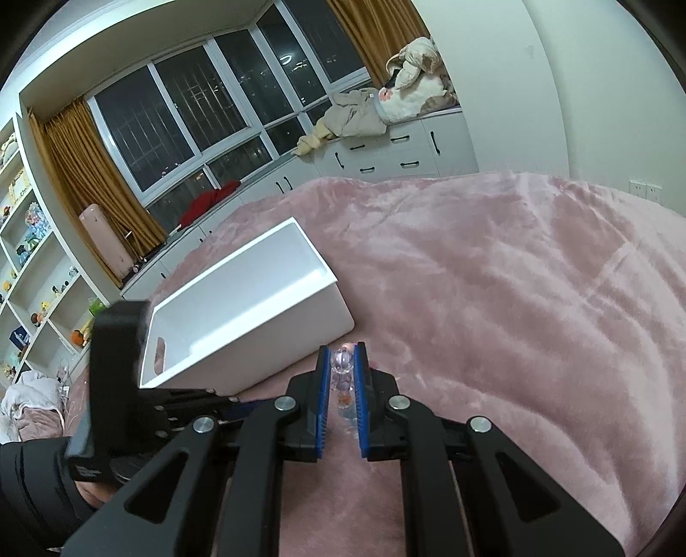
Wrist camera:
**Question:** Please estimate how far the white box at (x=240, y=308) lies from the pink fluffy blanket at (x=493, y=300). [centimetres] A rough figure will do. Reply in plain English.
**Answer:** I get 38 centimetres.

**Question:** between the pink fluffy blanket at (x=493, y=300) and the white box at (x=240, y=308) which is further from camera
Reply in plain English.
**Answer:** That's the white box.

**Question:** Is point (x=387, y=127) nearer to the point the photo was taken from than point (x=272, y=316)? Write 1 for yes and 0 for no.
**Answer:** 0

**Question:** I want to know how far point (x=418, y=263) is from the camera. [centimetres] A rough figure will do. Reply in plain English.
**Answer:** Around 33 centimetres.

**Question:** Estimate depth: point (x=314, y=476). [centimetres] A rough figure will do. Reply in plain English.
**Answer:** Approximately 19 centimetres.

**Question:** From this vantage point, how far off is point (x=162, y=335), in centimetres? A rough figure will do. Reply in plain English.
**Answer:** The depth is 35 centimetres.

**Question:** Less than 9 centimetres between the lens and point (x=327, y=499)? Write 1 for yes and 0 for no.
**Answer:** 0

